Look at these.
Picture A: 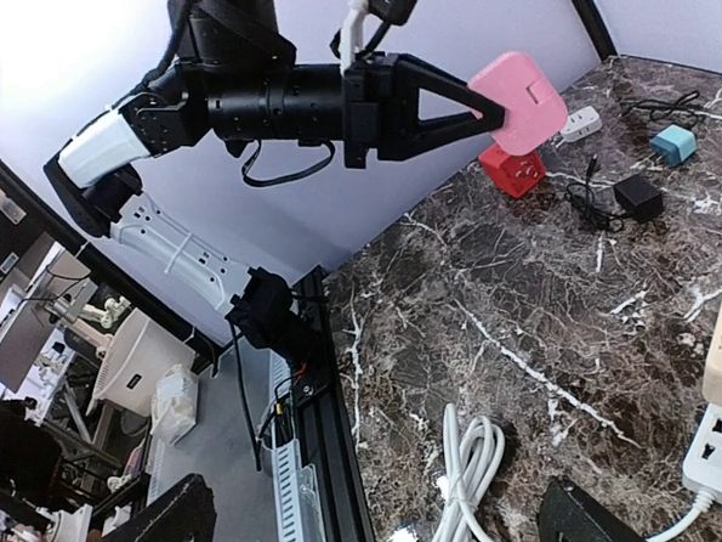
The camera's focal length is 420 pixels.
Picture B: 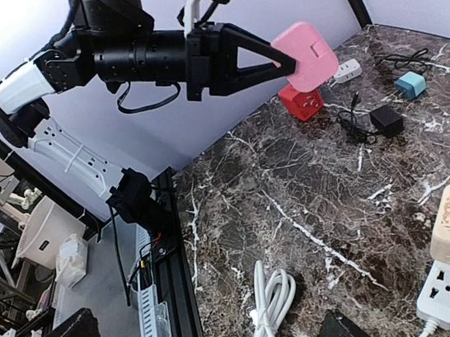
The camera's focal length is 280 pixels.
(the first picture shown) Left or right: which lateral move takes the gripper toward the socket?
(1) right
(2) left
1
